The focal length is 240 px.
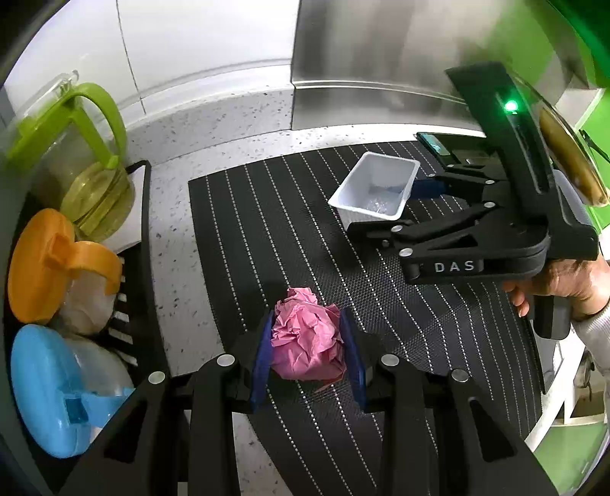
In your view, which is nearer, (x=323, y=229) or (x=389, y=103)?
(x=323, y=229)

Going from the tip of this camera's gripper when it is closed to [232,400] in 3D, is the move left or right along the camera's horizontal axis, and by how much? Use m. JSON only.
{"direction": "left", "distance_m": 0.023}

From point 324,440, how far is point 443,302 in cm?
15.0

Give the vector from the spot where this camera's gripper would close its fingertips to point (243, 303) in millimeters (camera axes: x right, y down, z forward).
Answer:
(-46, -2, 34)

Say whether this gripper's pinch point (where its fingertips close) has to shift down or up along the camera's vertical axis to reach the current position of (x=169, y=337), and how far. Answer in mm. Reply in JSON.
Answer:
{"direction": "down", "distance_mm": 24}

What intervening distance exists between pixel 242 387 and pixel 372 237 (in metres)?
0.116

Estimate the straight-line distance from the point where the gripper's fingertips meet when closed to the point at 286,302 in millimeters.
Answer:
22

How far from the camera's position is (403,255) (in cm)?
10.9

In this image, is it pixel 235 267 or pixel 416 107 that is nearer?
pixel 235 267

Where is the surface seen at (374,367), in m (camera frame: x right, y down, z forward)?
(0.023, 0.037, 0.072)

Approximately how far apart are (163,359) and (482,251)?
20.7 cm

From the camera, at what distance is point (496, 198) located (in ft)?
0.337

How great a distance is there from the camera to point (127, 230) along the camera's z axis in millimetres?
169

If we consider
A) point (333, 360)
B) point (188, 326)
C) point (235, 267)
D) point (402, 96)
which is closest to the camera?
point (333, 360)

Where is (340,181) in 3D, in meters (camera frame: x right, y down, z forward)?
(0.033, -0.076, 0.222)

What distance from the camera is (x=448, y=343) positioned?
166mm

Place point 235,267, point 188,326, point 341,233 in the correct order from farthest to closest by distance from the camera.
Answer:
1. point 341,233
2. point 235,267
3. point 188,326

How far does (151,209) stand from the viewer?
187 millimetres

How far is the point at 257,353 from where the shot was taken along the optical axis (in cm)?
7.9

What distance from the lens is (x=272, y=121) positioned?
0.749 ft

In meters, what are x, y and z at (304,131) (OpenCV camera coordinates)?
(-0.004, -0.153, 0.252)

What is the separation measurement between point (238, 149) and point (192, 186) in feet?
0.218

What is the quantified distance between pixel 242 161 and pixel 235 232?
8.6 centimetres

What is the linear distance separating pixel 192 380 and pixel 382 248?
0.569 ft

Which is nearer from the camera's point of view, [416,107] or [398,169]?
[398,169]

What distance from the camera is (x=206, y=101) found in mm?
175

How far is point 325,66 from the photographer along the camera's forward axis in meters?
0.188
